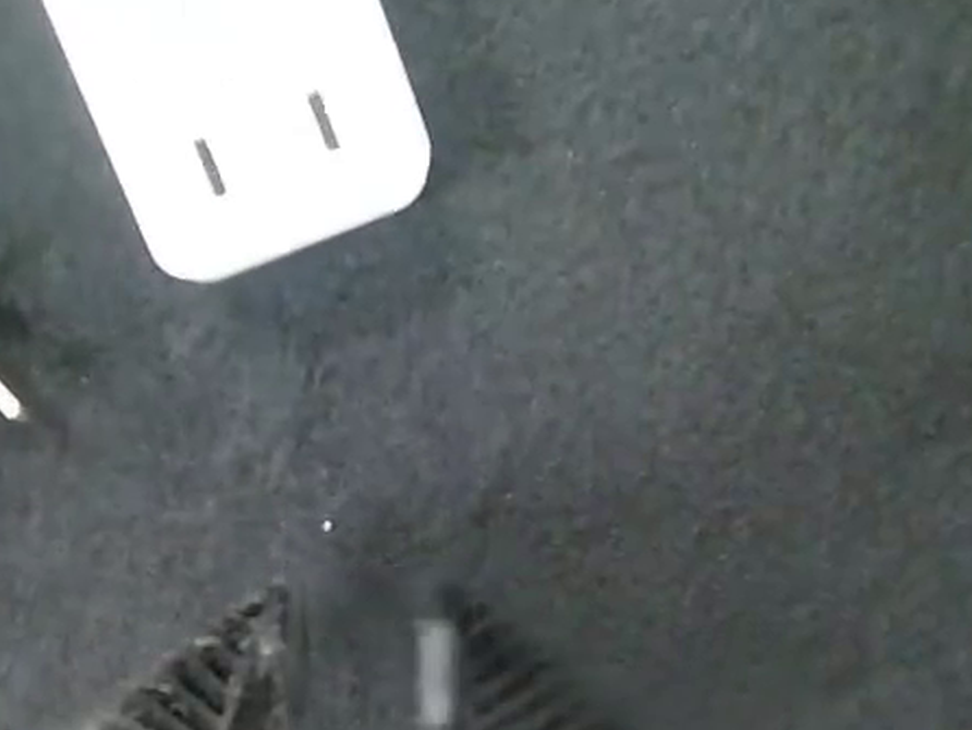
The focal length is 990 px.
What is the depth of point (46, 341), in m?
0.12
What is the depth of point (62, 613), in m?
0.13
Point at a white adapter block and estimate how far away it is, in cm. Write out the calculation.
Position in the image: (251, 103)
Edge pixels: (102, 137), (386, 26)
Size in the image = √((386 − 102)² + (137 − 26)²) = 305 px
True size ≈ 3.1 cm
Distance from the camera = focal length × true size ÷ size in the image = 990 × 3.1 ÷ 305 = 10.1 cm
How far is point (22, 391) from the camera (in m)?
0.12
